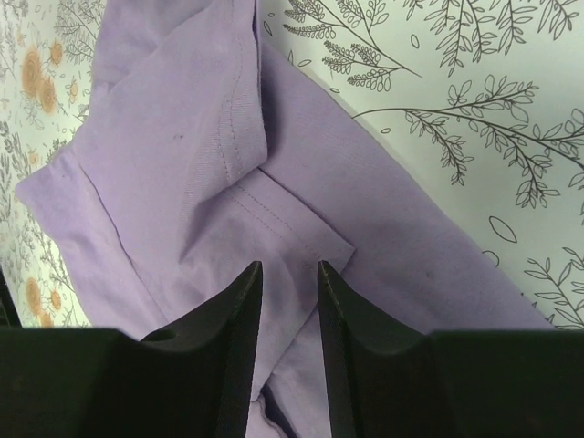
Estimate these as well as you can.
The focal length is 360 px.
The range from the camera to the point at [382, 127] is 143 mm.
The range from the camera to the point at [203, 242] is 185 mm.
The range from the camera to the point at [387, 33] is 139 mm.
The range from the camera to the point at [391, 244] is 138 mm.
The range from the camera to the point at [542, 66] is 111 mm.
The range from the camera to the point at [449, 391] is 32 mm.
